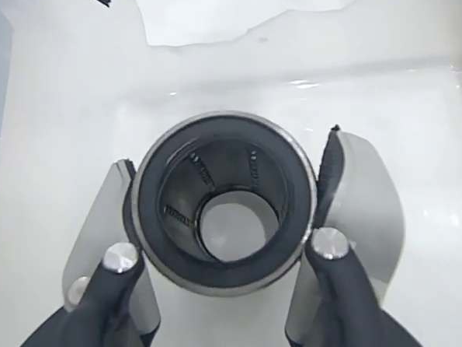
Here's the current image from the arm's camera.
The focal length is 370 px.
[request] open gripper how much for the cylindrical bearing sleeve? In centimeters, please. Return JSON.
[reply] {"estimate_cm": 5.1}
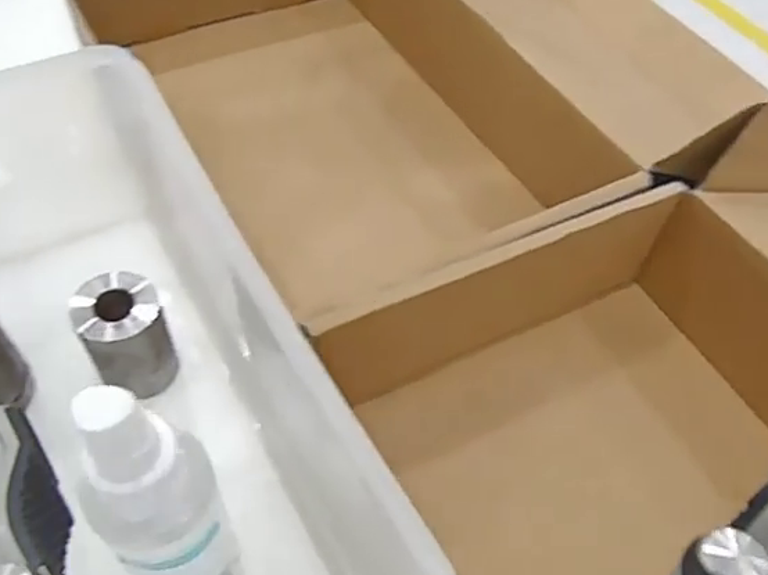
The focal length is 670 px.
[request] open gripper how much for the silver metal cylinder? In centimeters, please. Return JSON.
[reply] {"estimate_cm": 3.5}
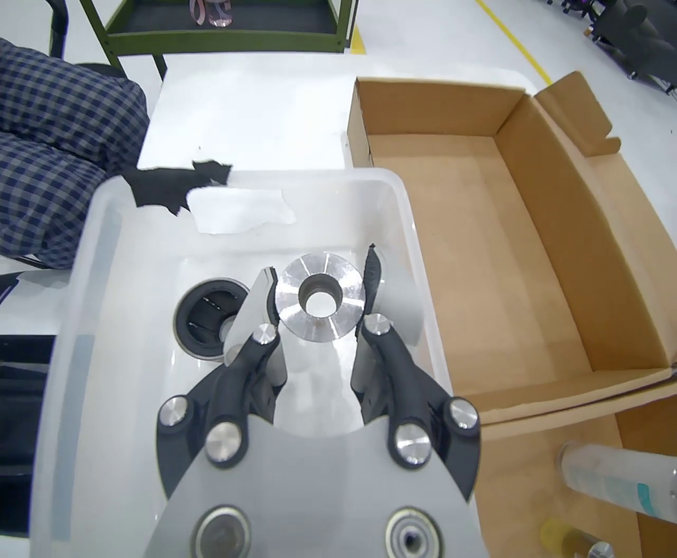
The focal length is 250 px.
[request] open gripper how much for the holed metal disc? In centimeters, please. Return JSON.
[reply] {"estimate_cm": 3.8}
